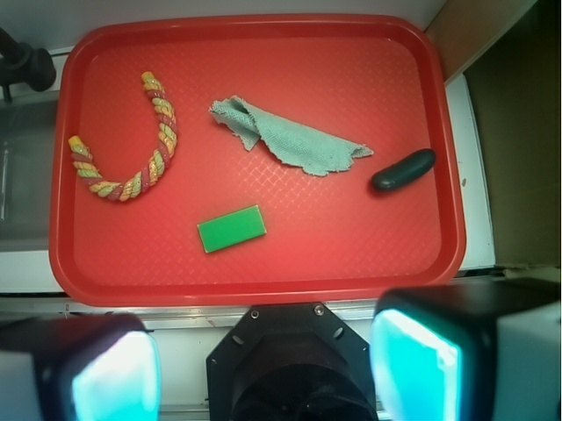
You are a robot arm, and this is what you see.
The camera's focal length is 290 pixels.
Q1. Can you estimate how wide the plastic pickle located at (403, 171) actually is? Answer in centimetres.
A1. Around 2.4 centimetres

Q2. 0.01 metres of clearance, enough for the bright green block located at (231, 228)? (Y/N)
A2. N

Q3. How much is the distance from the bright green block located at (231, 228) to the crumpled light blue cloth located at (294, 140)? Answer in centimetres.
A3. Around 10.8 centimetres

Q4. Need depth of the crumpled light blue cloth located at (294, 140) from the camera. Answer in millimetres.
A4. Around 290 millimetres

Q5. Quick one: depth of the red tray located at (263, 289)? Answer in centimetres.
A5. Around 27.7 centimetres

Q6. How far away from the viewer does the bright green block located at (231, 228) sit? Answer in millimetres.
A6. Around 280 millimetres

